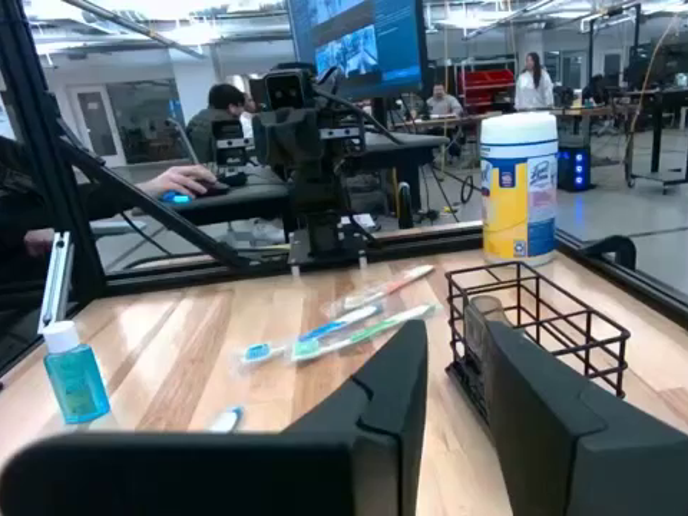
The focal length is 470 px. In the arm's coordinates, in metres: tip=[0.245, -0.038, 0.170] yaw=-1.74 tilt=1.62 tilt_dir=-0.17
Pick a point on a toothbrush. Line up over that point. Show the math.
Toothbrush: pixel (306, 350)
Spot straight below the gripper: below the image
Error right in the image ≈ -0.137 m
Error up in the image ≈ 0.347 m
Image right, in the arm's axes = (cos(yaw), sin(yaw)) = (cos(-1.74), sin(-1.74)) = (-0.168, -0.986)
Image up, in the arm's axes = (-sin(yaw), cos(yaw)) = (0.986, -0.168)
Move = error right * image right + error up * image up = -0.137 * (-0.168, -0.986) + 0.347 * (0.986, -0.168) = (0.365, 0.077) m
Goal = tip + move = (0.245, -0.038) + (0.365, 0.077) = (0.610, 0.039) m
Length of the move = sqrt(0.365^2 + 0.077^2) = 0.373 m
Lined up before moving (within 0.02 m)? 0.373 >= 0.02, so no
